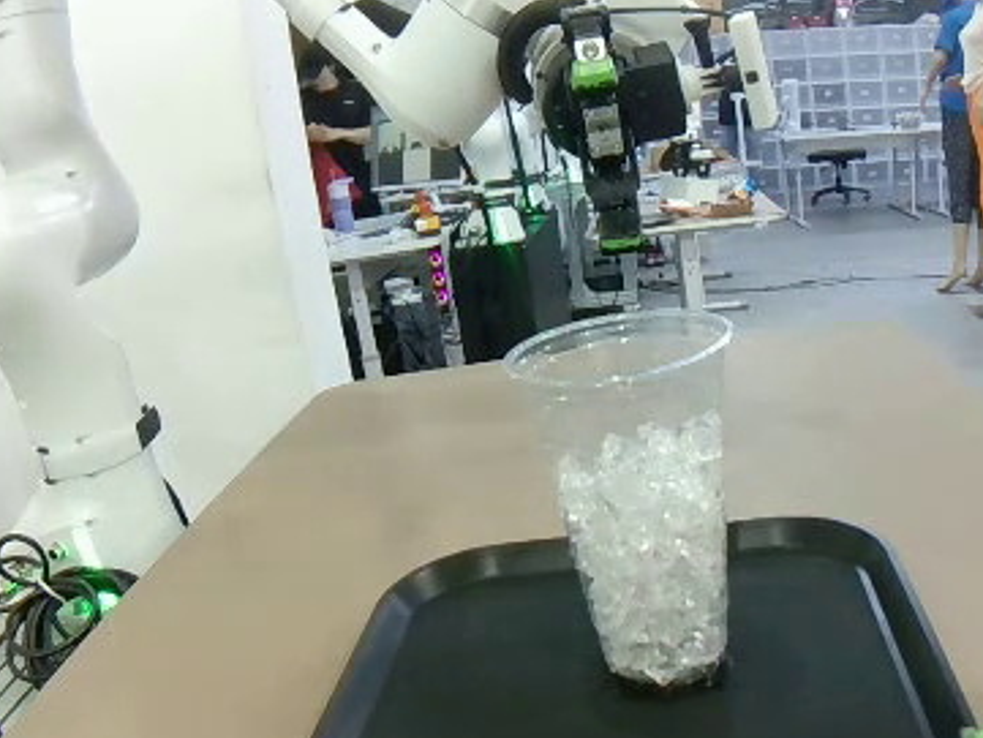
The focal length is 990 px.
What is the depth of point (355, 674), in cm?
43.2
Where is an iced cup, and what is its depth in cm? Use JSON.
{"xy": [624, 388], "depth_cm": 34.8}
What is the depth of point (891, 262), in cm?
504.2
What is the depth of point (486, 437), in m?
0.75
